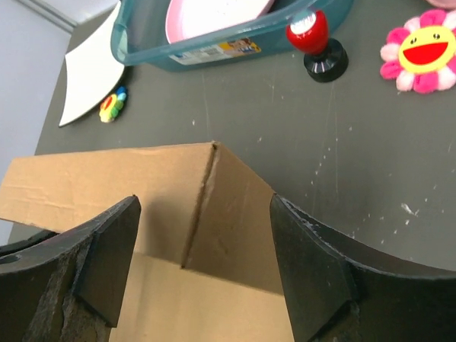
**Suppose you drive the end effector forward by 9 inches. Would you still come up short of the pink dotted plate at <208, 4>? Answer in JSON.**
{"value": true}

